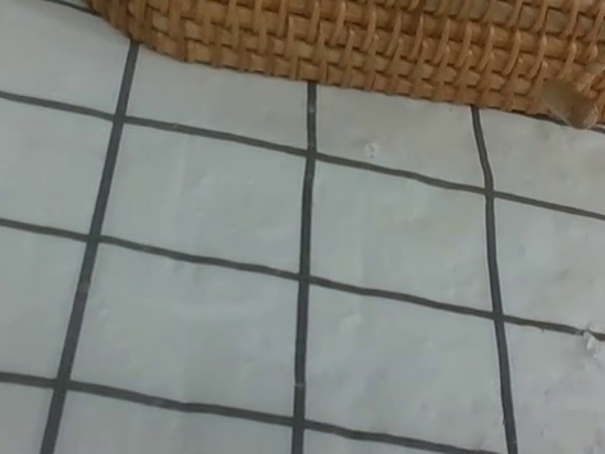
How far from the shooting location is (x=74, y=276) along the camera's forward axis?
248mm

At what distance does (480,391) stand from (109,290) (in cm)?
8.5

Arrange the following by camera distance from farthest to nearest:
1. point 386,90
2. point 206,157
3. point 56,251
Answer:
point 386,90 → point 206,157 → point 56,251

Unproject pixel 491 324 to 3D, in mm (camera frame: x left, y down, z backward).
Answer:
(-45, 23, -272)

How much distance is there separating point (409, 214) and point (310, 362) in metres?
0.056

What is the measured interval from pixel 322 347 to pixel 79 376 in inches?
2.10

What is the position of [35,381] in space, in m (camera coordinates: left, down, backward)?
(0.052, 0.030, -0.229)

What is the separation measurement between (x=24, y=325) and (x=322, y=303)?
0.066m

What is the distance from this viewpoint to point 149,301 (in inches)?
9.79

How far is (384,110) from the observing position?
0.312 m

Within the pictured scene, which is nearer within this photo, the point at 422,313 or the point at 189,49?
the point at 422,313

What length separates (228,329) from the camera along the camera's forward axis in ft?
0.820

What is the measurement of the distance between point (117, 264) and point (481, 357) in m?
0.085

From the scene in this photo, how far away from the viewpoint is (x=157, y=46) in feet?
0.980

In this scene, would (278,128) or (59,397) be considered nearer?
(59,397)

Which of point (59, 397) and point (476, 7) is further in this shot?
point (476, 7)

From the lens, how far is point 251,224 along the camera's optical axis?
0.272m

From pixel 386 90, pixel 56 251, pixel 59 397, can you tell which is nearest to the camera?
pixel 59 397

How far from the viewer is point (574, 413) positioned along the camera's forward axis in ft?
0.854

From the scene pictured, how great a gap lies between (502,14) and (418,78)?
0.029 meters

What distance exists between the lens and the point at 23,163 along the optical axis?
265 mm

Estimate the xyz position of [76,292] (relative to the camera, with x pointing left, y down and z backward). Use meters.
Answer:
(0.048, 0.014, -0.245)

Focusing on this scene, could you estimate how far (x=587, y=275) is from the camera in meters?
0.291
